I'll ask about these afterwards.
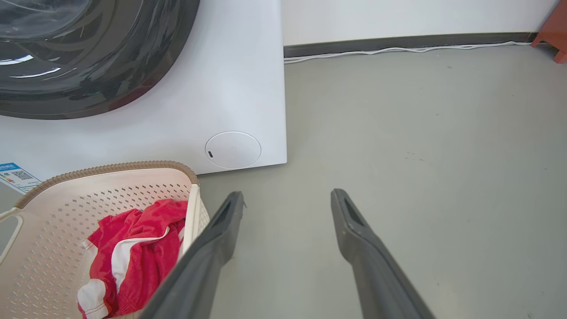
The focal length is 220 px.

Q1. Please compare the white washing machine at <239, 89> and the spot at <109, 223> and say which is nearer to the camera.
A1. the white washing machine at <239, 89>

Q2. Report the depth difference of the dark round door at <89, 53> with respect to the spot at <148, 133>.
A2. roughly -5.3 inches

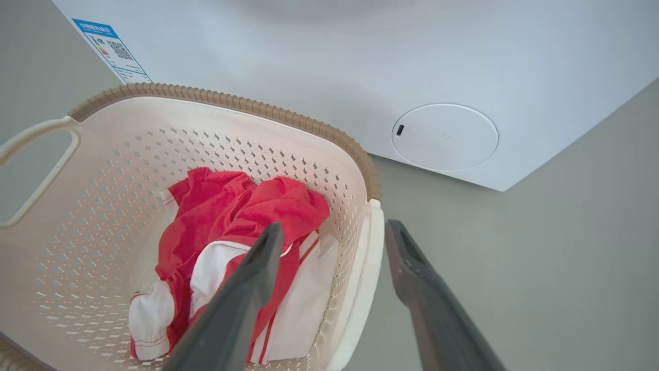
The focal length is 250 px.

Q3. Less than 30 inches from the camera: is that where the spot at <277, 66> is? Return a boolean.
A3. true

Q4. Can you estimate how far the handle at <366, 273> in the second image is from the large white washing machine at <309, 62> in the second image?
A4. roughly 8.4 inches

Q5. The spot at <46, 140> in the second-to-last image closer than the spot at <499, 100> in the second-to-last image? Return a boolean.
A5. true

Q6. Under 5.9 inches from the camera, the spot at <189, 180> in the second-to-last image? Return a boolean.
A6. false

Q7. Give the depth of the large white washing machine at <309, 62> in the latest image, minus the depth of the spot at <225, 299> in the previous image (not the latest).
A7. -4.8 inches

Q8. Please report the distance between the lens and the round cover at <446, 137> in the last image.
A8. roughly 11.0 inches

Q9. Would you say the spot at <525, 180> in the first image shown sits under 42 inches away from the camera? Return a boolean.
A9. true

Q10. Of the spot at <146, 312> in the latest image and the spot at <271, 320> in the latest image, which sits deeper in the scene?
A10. the spot at <271, 320> in the latest image

